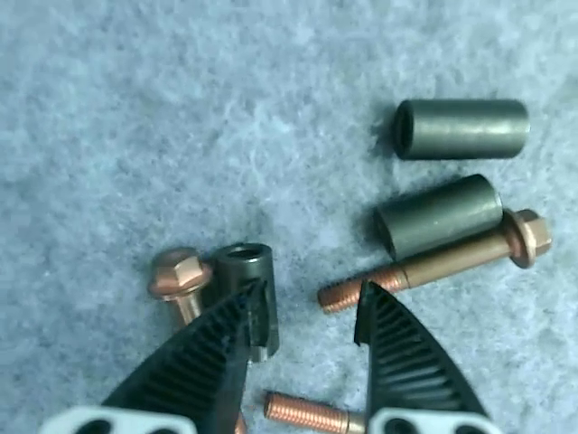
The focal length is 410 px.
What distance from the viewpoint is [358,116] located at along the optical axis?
12.6cm

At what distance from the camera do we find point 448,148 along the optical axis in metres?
0.117

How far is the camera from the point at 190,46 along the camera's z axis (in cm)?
11.7

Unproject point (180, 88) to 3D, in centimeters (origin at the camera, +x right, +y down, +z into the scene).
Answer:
(-3.5, -3.8, 11.9)

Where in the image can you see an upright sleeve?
(246, 271)

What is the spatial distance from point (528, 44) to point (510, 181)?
4.2cm

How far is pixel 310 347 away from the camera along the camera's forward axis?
144 mm

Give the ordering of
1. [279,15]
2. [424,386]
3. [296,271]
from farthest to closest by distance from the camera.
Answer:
[296,271], [279,15], [424,386]

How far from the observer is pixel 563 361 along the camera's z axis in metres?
0.156

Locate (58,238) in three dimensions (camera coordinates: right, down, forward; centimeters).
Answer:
(-7.5, 0.6, 12.7)

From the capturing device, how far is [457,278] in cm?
14.3

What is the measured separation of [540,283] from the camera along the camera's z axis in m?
0.146

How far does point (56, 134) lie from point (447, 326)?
142mm

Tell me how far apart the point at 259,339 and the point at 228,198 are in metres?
0.044

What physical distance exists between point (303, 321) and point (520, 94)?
0.102m

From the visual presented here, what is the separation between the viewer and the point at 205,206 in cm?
12.9

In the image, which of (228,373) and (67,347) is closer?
(228,373)
